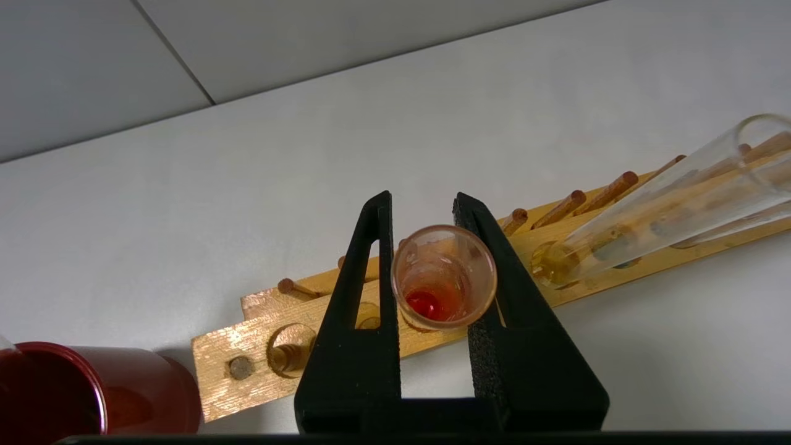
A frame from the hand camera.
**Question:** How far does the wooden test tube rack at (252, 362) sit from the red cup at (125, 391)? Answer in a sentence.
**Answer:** The actual distance between the red cup at (125, 391) and the wooden test tube rack at (252, 362) is close to 6.2 centimetres.

